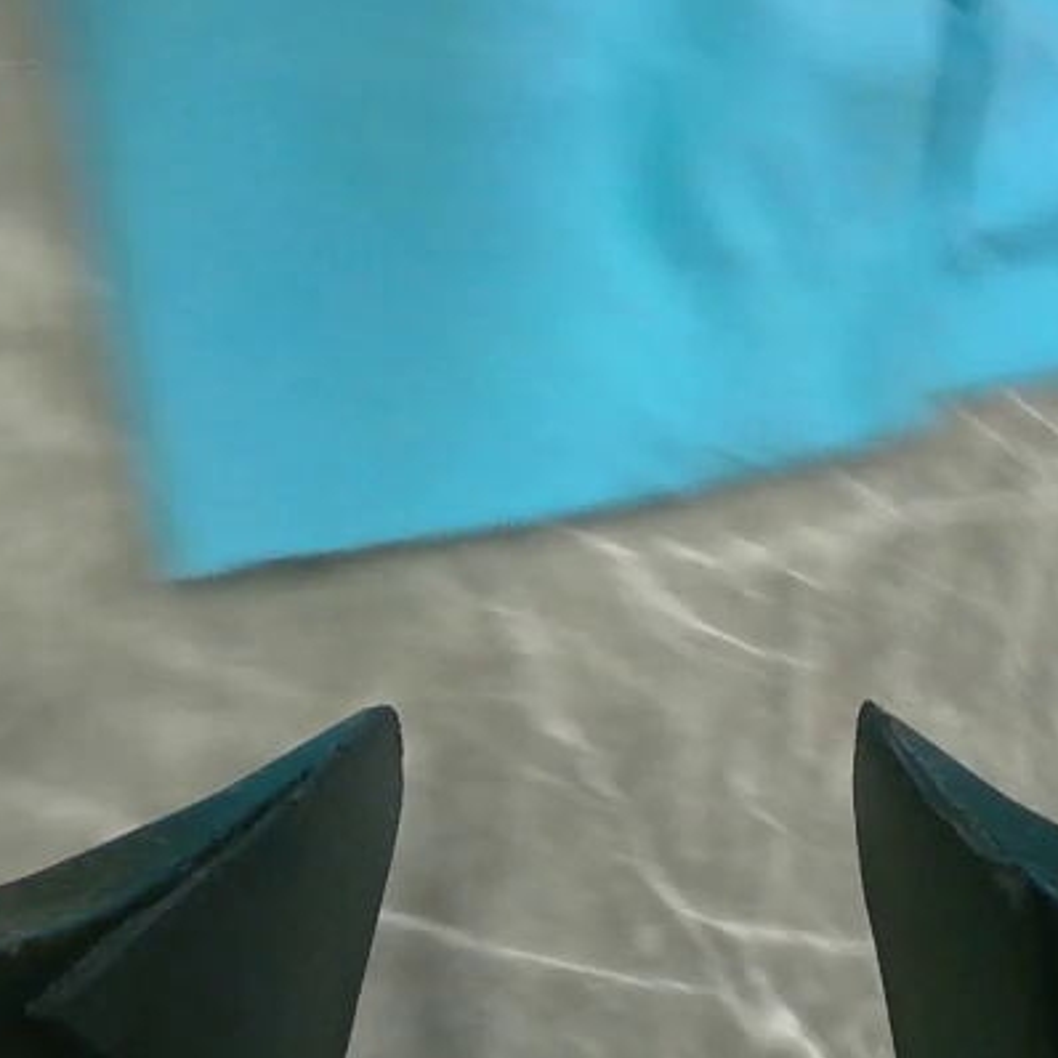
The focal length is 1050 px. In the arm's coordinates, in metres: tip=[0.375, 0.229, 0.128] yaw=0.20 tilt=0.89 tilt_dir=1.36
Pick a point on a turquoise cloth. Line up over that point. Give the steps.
Turquoise cloth: pixel (469, 251)
Going straight down, the gripper lands at: (429, 644)
Gap right in the picture ≈ 0.010 m
Gap up in the picture ≈ 0.094 m
Picture right, in the arm's axes = (cos(yaw), sin(yaw)) = (cos(0.20), sin(0.20)) = (0.980, 0.199)
Picture up, in the arm's axes = (-sin(yaw), cos(yaw)) = (-0.199, 0.980)
Move = gap right * picture right + gap up * picture up = 0.010 * (0.980, 0.199) + 0.094 * (-0.199, 0.980) = (-0.009, 0.094) m
Target = tip + move = (0.375, 0.229) + (-0.009, 0.094) = (0.366, 0.323) m
Length of the move = sqrt((-0.009)^2 + 0.094^2) = 0.094 m
Lined up already (within 0.02 m)? 0.094 >= 0.02, so no
